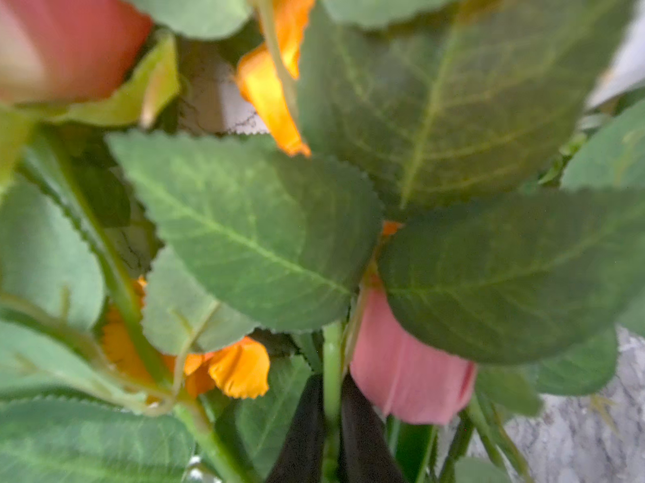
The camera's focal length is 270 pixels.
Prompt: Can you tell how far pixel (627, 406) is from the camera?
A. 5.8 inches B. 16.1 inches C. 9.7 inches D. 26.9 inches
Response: A

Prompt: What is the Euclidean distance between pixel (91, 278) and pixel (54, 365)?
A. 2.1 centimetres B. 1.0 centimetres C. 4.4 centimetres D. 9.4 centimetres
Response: A

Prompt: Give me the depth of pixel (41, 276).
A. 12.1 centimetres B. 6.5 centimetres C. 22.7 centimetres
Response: B

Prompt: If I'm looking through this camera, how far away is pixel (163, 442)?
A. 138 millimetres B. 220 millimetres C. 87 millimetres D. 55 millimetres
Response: C

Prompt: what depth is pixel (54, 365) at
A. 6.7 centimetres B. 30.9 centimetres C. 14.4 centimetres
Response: A

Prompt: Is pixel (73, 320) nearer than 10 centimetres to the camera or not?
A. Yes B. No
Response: A

